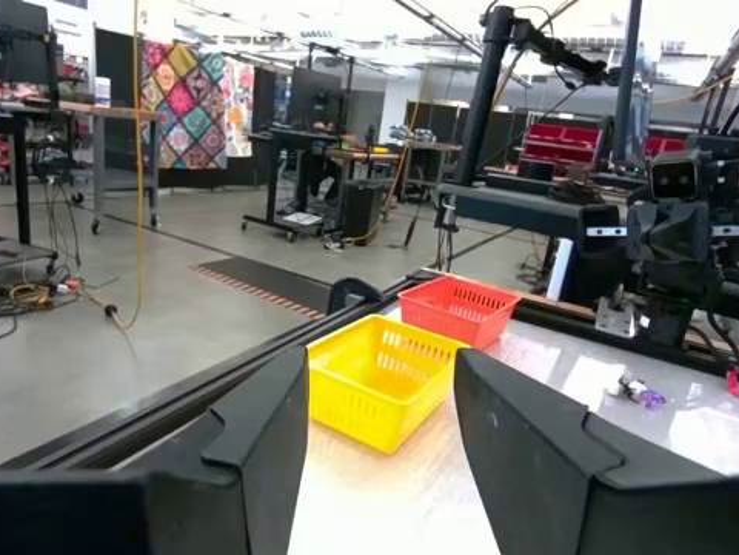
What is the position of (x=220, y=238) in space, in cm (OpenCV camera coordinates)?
(-130.5, -34.4, 429.5)

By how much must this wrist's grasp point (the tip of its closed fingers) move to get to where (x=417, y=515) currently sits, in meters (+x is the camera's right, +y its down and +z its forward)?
(0.029, 0.142, 0.230)

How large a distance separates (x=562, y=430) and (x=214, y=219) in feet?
16.81

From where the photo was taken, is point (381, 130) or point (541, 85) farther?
point (381, 130)

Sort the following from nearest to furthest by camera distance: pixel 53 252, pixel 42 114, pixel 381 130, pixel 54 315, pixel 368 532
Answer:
pixel 368 532 < pixel 54 315 < pixel 42 114 < pixel 53 252 < pixel 381 130

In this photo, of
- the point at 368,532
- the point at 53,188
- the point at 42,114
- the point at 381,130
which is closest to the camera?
the point at 368,532

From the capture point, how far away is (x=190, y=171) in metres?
5.33

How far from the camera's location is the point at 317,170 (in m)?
4.82

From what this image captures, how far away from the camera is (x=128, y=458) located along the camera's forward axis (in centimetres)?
35.6

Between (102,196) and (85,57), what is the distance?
111.4cm

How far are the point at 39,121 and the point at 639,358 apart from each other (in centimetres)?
336.0

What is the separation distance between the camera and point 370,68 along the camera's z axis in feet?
16.62

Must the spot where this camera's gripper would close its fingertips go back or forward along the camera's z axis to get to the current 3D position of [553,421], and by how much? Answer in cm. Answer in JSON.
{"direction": "back", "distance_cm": 3.7}

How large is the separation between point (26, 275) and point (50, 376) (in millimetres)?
1249

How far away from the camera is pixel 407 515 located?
1.110 ft

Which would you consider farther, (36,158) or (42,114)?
(36,158)

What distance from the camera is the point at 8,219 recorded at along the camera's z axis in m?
3.54

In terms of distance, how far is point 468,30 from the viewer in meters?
4.73

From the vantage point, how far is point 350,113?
5081mm

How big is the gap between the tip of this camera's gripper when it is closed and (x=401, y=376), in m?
0.42

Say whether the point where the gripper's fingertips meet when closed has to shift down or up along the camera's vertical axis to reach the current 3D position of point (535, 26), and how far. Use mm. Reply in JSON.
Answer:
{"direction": "up", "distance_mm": 574}

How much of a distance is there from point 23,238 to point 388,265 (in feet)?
8.60

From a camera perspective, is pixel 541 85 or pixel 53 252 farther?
pixel 541 85

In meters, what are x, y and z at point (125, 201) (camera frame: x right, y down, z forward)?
(-2.510, -0.784, 4.962)

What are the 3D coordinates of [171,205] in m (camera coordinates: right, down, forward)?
(-2.133, -0.771, 5.238)

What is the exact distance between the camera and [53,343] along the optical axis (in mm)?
2188

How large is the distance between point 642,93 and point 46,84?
112.92 inches
